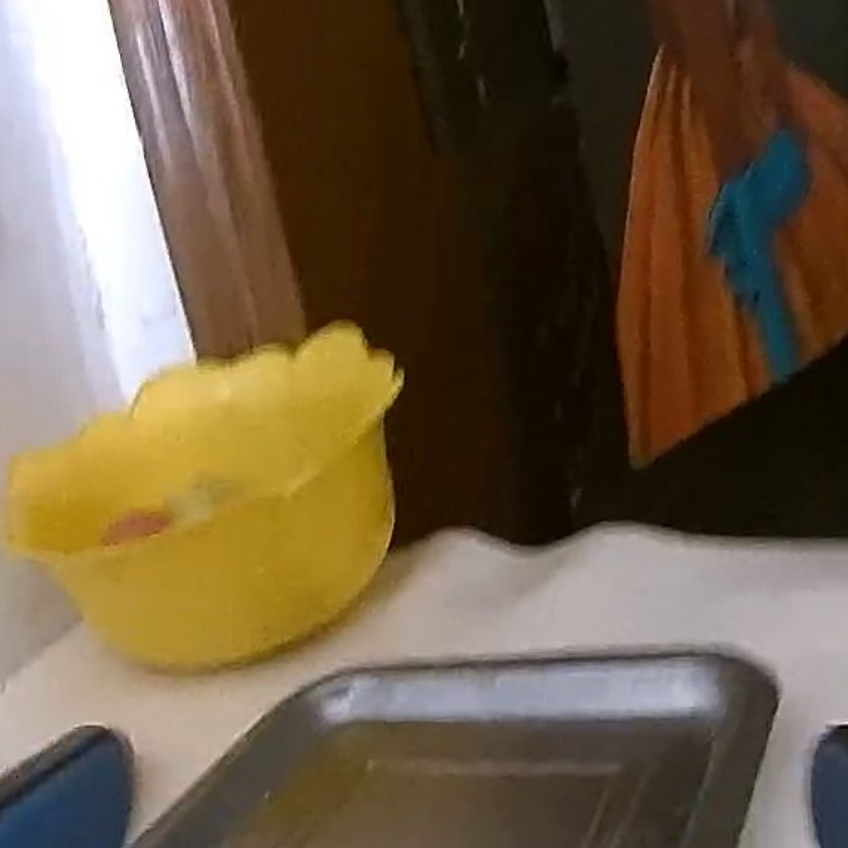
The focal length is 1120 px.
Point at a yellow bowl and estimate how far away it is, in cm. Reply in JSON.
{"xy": [222, 443], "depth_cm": 61.5}
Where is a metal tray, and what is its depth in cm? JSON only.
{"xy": [593, 784], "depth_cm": 35.9}
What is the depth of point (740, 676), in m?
0.373
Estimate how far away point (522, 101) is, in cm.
81.9
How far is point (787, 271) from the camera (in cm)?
112.6
